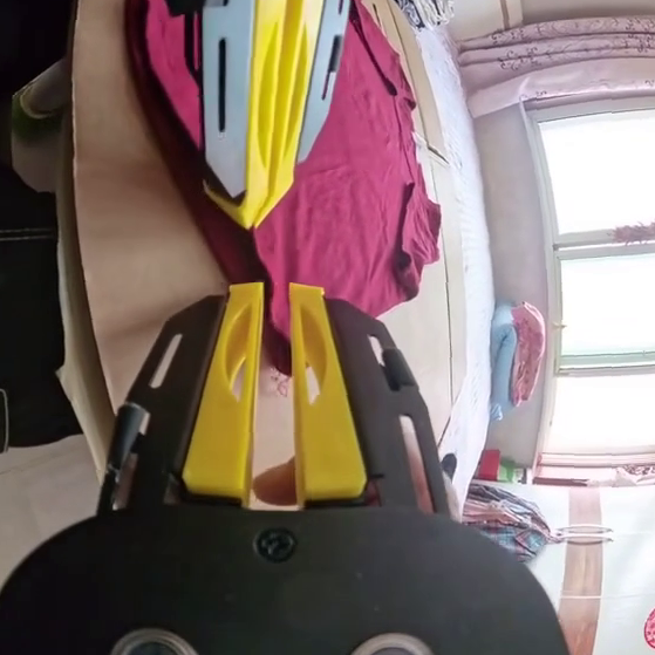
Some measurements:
1. Work out how far the spot at (x=8, y=231) is from the spot at (x=130, y=192). (in millimetres) Digits only.
82
2. Tell me if the spot at (x=8, y=231) is farther away than the spot at (x=548, y=452). Answer yes or no.
no
3. What's the range from the camera to the spot at (x=102, y=449) (millimetres)? Digits only.
148
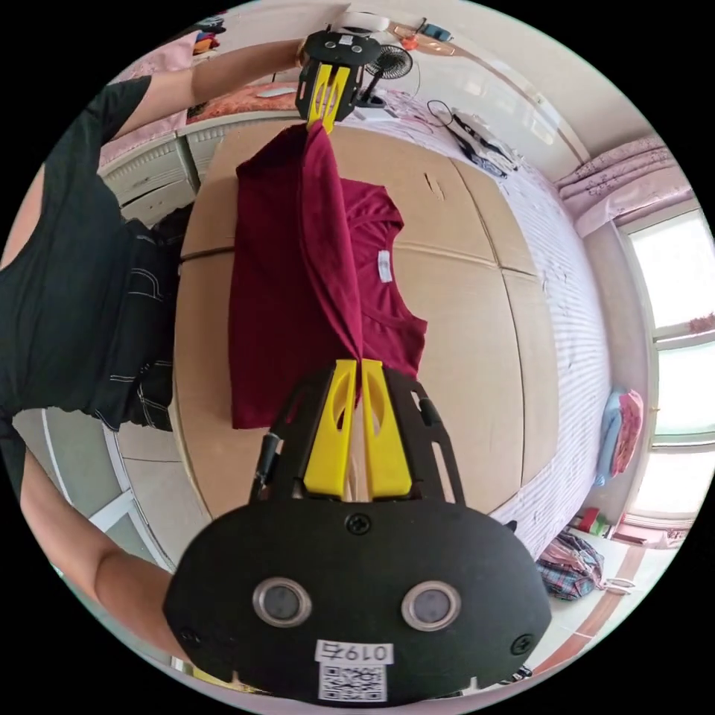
4. Work out how far the spot at (x=355, y=240) is from the spot at (x=438, y=200). (in millimetres) Digits only.
368
5. Tell me if the spot at (x=280, y=339) is farther away than the spot at (x=461, y=447). Answer yes or no.
no
6. What's the range from the camera to the spot at (x=224, y=332) (millimetres)? Digits only.
322
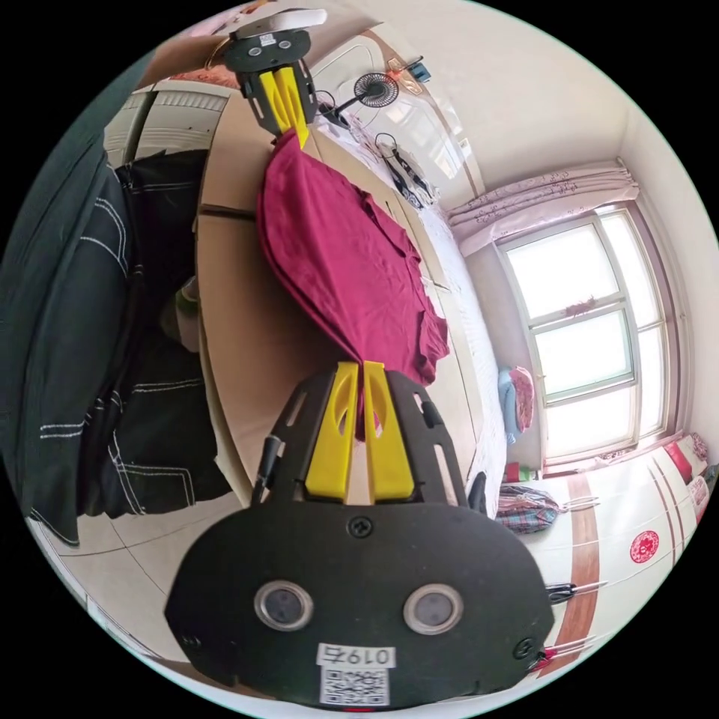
7. Work out how far the spot at (x=419, y=482) is from the spot at (x=413, y=186). (in millimetres) Digits only.
1432
8. Tell me if the spot at (x=335, y=222) is farther away than the spot at (x=449, y=254). Answer yes or no.
no
9. What's the range from the camera to the spot at (x=477, y=347) (millimetres)? Digits only.
1429
